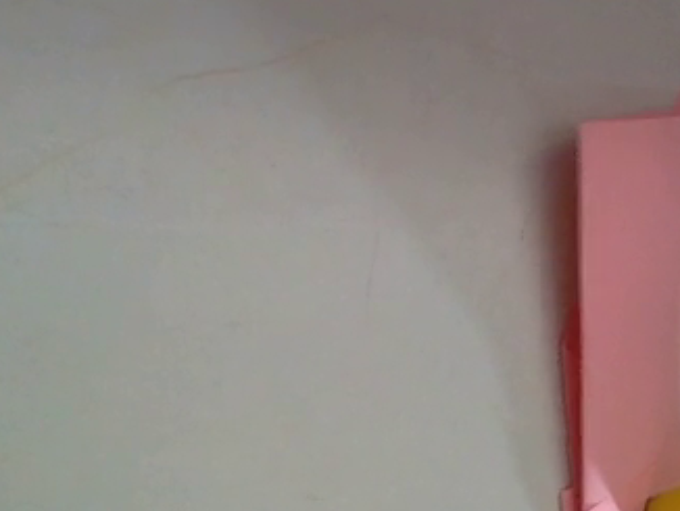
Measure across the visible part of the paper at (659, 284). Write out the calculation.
True size ~ 11.3 cm
Edge pixels: (659, 115), (659, 491)
Apparent size = 491 - 115 = 376 px
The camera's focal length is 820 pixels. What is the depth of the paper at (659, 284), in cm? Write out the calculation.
Distance = focal length * true size / apparent size = 820 * 11.3 / 376 = 24.6 cm
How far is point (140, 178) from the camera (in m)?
0.149
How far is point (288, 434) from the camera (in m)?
0.170
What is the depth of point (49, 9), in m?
0.138
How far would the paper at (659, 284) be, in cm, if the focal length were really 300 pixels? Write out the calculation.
Distance = focal length * true size / apparent size = 300 * 11.3 / 376 = 9.0 cm
